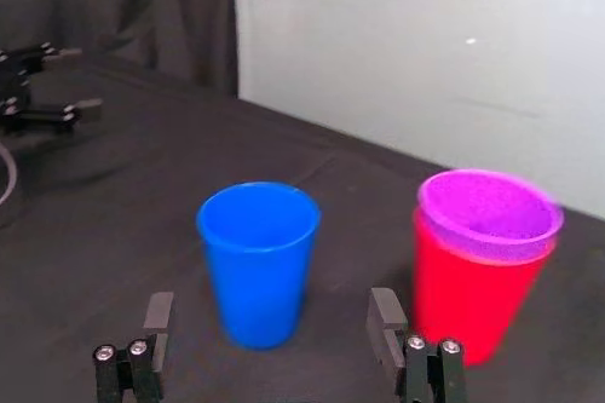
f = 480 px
farther object (the purple cup near (488, 213) | the red cup near (473, 295)): the purple cup
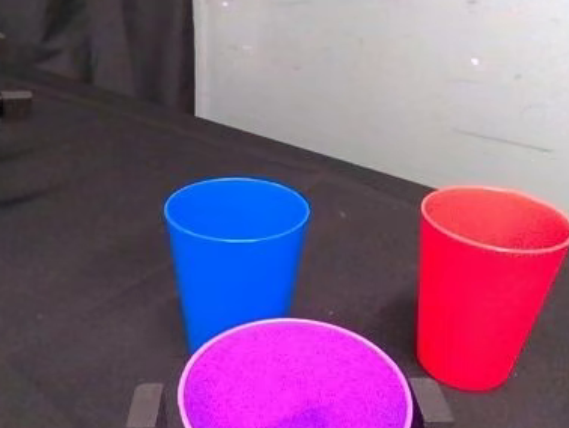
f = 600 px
farther object (the blue cup near (235, 256) | the purple cup near (295, 427)): the blue cup
